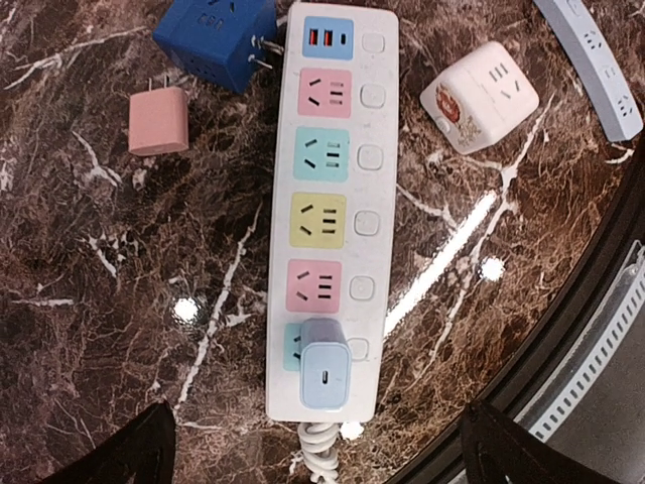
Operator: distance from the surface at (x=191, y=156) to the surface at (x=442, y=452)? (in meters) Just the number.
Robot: 0.331
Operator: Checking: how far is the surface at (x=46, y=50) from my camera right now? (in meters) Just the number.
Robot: 0.225
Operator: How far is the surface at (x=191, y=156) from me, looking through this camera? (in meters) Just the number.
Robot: 0.239
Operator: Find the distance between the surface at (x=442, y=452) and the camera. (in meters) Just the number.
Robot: 0.263
